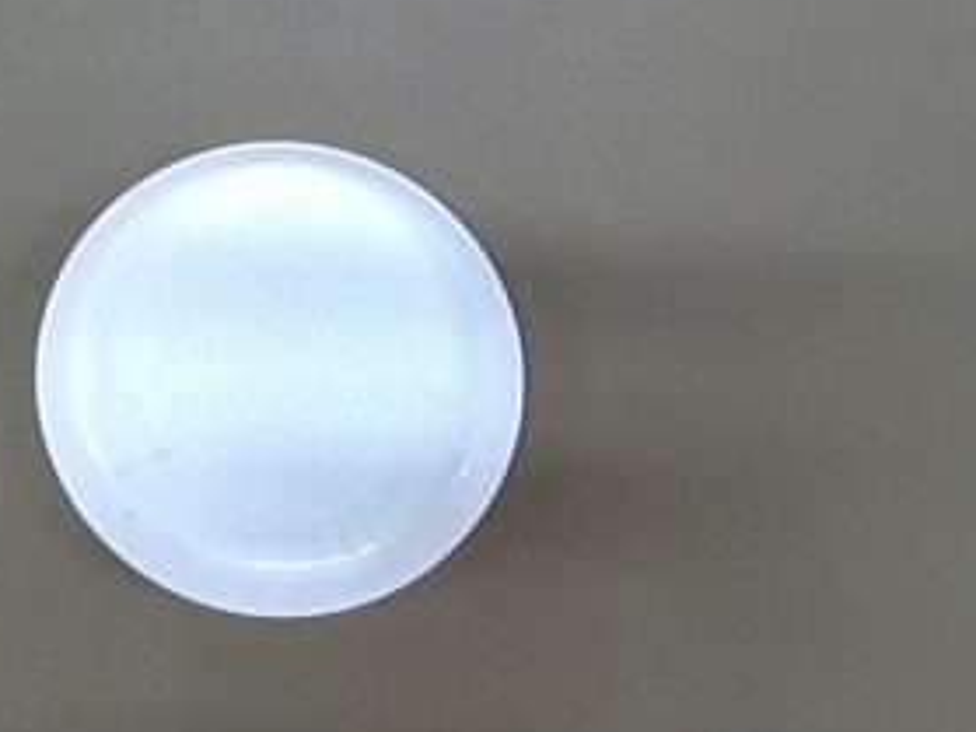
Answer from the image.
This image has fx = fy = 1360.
[INFO] the plate width estimate (m): 0.183
[INFO] the plate z-depth (m): 0.530
